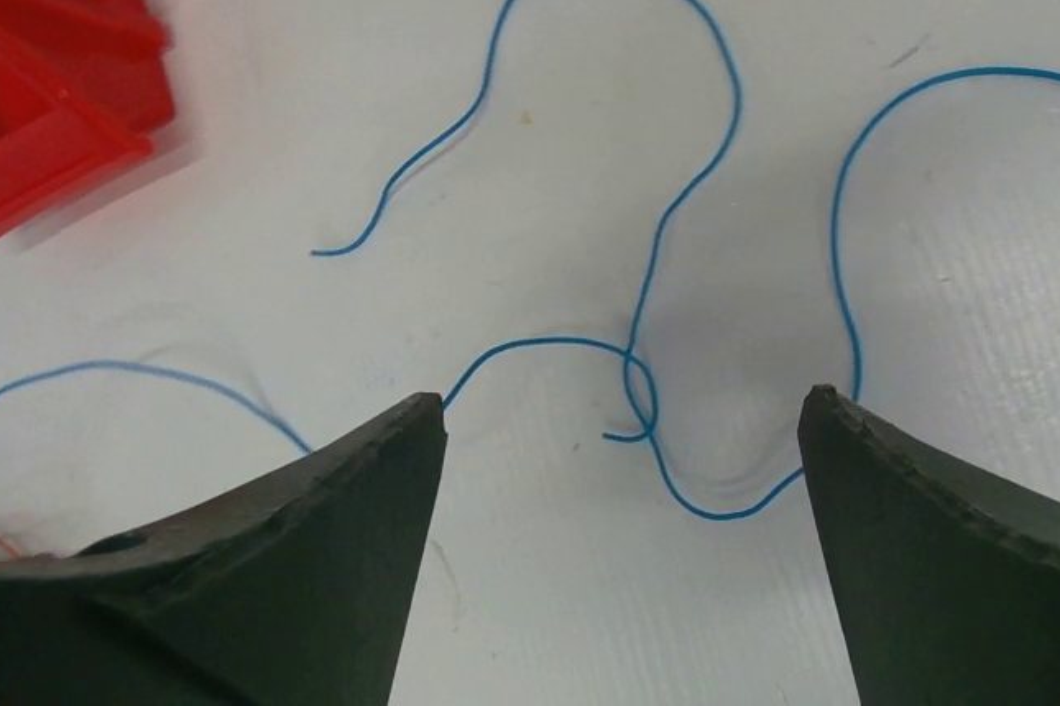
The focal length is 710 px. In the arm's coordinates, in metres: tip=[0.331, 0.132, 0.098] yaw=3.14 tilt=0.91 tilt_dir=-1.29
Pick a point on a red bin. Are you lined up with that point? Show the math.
Red bin: pixel (48, 40)
Going straight down, the gripper lands at: (712, 368)
Gap right in the picture ≈ -0.220 m
Gap up in the picture ≈ 0.115 m
Picture right, in the arm's axes = (cos(yaw), sin(yaw)) = (cos(3.14), sin(3.14)) = (-1.000, 0.002)
Picture up, in the arm's axes = (-sin(yaw), cos(yaw)) = (-0.002, -1.000)
Move = gap right · picture right + gap up · picture up = -0.220 · (-1.000, 0.002) + 0.115 · (-0.002, -1.000) = (0.220, -0.115) m
New position = tip + move = (0.331, 0.132) + (0.220, -0.115) = (0.551, 0.017) m
Length of the move = √(0.220² + (-0.115)²) = 0.248 m
Lined up (within 0.02 m)? 0.248 ≥ 0.02, so no
